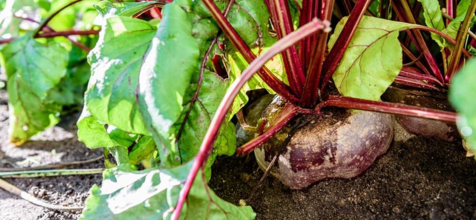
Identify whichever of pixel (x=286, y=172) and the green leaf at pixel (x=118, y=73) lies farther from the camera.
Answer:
pixel (x=286, y=172)
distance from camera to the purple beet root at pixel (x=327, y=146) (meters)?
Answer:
roughly 0.445 meters
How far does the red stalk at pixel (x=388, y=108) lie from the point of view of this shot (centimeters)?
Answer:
roughly 38.9 centimeters
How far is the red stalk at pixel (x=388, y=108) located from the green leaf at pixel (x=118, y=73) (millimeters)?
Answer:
roughly 174 millimeters
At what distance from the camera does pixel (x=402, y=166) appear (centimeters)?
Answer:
roughly 45.2 centimeters
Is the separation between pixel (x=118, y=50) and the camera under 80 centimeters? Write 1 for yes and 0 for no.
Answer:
1
